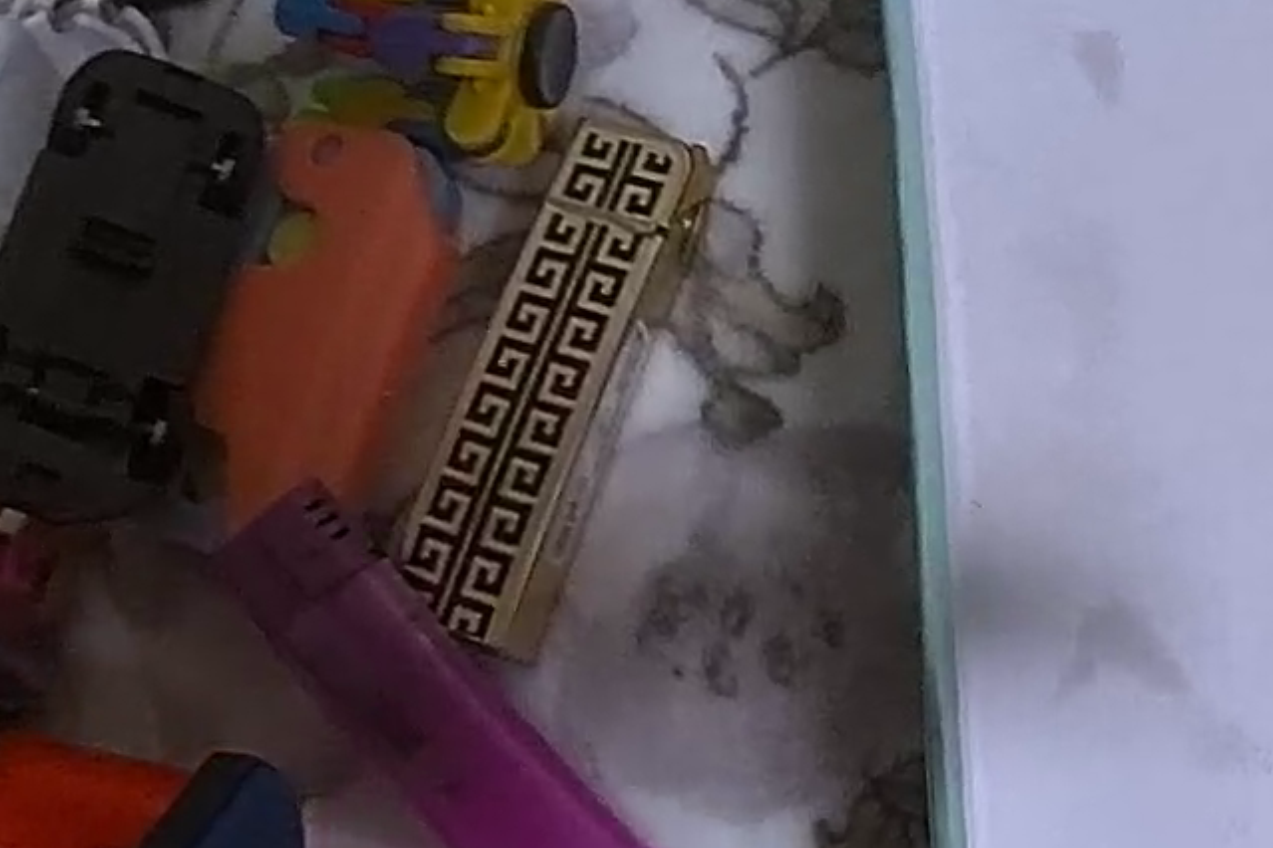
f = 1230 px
What displacement of the colourful spinner toy at (463, 38), in camera-frame left/right, up/down and forward/back, would make it coincide with the gold patterned case at (554, 373)?
Options: right: 0.014 meters, down: 0.048 meters, forward: 0.002 meters | right: 0.014 meters, up: 0.048 meters, forward: 0.002 meters
right: 0.014 meters, down: 0.048 meters, forward: 0.002 meters
The black toy car at (98, 281) is where the gold patterned case at (554, 373) has to end up. Which way does it move, left or right?
Options: right | left
left
Where is the purple lighter at (463, 757) vertically in the frame compared to the black toy car at (98, 281), up or down?
Options: up | down
down
Which way along the image's horizontal axis does the purple lighter at (463, 757) need to go to meet the black toy car at (98, 281)? Reply with left or right.
Options: right | left
left
